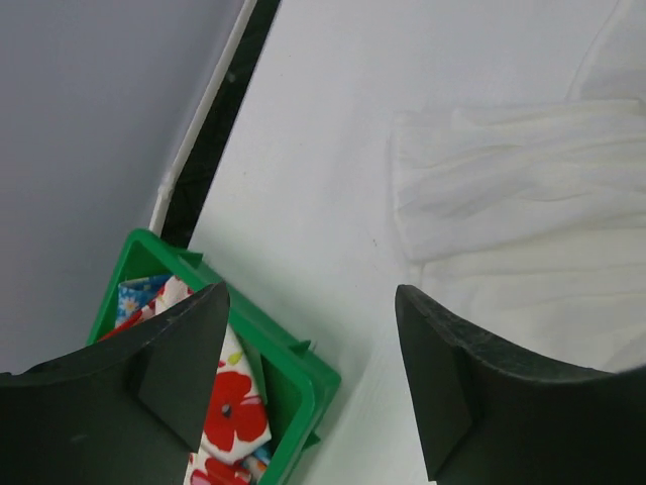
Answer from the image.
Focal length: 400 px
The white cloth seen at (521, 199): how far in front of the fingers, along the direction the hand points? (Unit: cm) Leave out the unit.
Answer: 10.3
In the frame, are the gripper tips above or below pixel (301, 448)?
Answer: above
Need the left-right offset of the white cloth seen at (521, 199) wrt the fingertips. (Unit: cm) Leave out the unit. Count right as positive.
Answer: 13.3
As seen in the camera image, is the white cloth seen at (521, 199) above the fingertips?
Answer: yes
